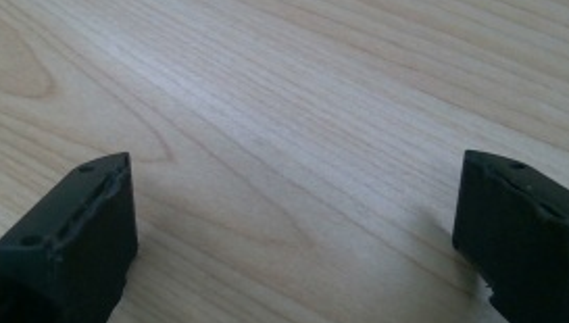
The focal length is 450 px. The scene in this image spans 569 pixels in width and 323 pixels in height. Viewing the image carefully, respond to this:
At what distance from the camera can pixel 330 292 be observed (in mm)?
101

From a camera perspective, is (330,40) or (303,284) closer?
(303,284)

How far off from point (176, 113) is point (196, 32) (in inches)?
1.13

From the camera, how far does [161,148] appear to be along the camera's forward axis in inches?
4.49

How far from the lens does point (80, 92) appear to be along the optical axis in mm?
120

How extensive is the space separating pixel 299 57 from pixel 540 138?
68 mm

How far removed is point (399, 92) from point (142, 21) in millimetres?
78

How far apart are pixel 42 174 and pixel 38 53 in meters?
0.039

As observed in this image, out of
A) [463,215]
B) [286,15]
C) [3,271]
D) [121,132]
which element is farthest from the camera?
[286,15]

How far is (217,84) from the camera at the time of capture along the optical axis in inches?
4.87

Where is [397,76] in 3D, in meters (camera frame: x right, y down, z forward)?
(0.031, -0.024, 0.129)

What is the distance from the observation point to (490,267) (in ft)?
0.267

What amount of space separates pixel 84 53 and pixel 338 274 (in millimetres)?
92

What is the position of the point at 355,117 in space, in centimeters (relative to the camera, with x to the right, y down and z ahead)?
(1.9, -1.2, 12.2)

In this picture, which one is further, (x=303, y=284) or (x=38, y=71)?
(x=38, y=71)

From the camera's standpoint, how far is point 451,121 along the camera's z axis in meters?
0.123

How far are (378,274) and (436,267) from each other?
0.014 metres

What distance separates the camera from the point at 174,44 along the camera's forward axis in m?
0.129

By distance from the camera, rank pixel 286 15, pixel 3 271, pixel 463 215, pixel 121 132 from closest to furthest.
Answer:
pixel 3 271 → pixel 463 215 → pixel 121 132 → pixel 286 15

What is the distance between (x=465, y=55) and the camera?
134 mm

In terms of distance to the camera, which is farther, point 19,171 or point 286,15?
point 286,15

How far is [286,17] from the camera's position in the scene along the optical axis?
13.6cm

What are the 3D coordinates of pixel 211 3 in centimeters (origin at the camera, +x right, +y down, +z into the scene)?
(-2.3, -4.9, 13.7)
